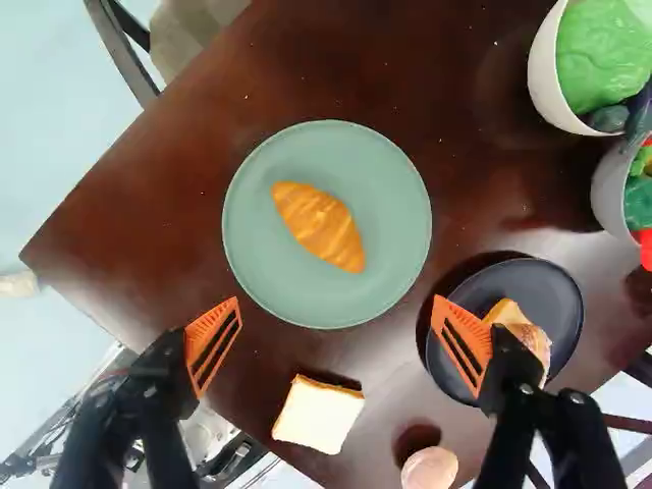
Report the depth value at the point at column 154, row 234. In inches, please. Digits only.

12

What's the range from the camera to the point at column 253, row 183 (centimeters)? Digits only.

28

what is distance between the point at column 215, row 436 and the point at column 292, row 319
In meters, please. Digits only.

0.52

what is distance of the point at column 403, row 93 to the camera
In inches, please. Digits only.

11

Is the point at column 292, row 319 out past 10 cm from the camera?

yes

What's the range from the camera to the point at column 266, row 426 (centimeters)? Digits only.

39

